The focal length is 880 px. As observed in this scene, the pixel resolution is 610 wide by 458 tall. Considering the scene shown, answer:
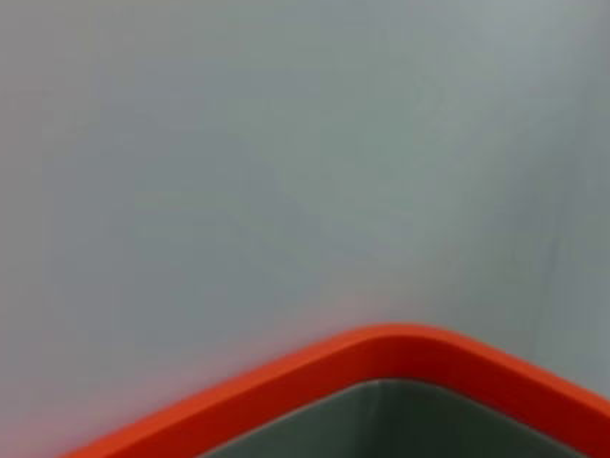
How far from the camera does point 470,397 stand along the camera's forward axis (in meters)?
0.377

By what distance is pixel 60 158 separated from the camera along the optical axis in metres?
0.259

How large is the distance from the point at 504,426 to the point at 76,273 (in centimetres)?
19.4

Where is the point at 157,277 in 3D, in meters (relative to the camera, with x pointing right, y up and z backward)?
(-0.050, -0.017, -0.300)

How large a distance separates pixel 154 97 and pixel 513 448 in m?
0.213

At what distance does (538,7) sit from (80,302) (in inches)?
9.42

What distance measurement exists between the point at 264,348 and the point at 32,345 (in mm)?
101

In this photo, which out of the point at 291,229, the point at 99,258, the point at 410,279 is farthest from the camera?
the point at 410,279

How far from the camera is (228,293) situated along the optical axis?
0.326m

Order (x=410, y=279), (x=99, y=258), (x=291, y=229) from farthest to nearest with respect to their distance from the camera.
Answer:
(x=410, y=279), (x=291, y=229), (x=99, y=258)

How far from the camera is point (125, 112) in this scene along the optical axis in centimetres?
26.8

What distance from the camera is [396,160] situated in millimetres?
364

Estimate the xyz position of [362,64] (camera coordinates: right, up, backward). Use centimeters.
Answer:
(2.1, 6.1, -32.9)

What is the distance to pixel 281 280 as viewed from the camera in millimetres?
343

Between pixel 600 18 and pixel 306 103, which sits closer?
pixel 306 103

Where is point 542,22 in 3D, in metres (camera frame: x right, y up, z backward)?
(0.106, 0.092, -0.402)

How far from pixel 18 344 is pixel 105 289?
0.032m

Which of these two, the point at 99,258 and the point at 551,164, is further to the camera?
the point at 551,164

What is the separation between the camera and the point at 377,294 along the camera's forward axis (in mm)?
389

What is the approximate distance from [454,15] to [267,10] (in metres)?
0.098

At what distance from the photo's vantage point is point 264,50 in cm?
29.5

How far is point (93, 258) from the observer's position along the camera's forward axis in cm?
28.0

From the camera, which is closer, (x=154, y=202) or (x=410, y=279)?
(x=154, y=202)
